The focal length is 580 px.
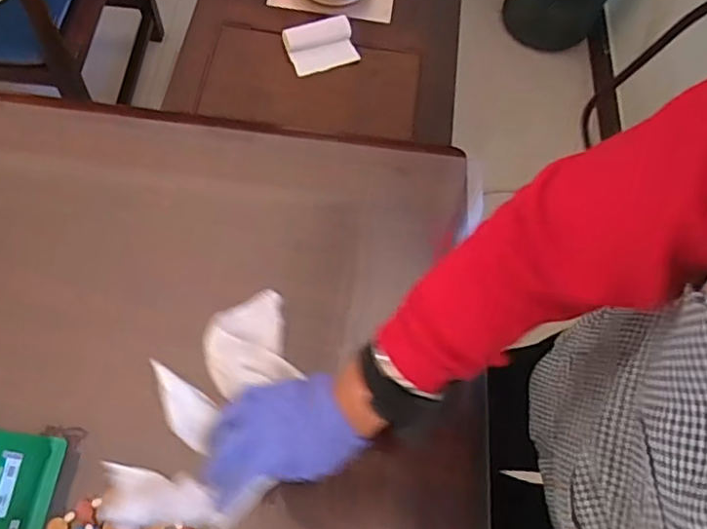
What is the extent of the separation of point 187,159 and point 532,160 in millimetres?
1629

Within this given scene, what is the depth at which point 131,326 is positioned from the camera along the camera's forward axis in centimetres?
60.3

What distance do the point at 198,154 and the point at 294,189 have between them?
0.124 meters

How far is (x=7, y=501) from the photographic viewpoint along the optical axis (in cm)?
47.5

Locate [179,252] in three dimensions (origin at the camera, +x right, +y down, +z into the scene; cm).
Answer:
(-19.9, -1.3, 64.2)

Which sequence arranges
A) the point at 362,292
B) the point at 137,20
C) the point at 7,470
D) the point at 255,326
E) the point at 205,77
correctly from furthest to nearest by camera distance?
the point at 137,20, the point at 205,77, the point at 362,292, the point at 255,326, the point at 7,470

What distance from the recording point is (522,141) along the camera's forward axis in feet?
6.657

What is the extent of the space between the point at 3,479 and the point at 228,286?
28.0cm

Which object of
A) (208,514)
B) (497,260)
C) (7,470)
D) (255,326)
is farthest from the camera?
(255,326)

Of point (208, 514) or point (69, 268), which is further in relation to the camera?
point (69, 268)

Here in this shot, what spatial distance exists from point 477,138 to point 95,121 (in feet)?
5.151

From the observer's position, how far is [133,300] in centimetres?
60.9

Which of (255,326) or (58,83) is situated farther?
(58,83)

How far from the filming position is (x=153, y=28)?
1533mm

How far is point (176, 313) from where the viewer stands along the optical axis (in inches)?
24.45

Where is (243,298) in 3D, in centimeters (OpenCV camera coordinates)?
(-12.4, 3.7, 64.0)

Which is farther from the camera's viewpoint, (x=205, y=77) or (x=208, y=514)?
(x=205, y=77)

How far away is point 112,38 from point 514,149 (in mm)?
1350

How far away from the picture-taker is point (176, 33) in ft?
5.179

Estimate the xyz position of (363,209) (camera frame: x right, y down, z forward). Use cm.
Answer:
(0.8, -6.4, 67.2)

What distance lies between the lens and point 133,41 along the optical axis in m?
1.548

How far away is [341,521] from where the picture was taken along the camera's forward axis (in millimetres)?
1077

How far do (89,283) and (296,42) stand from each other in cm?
46.7
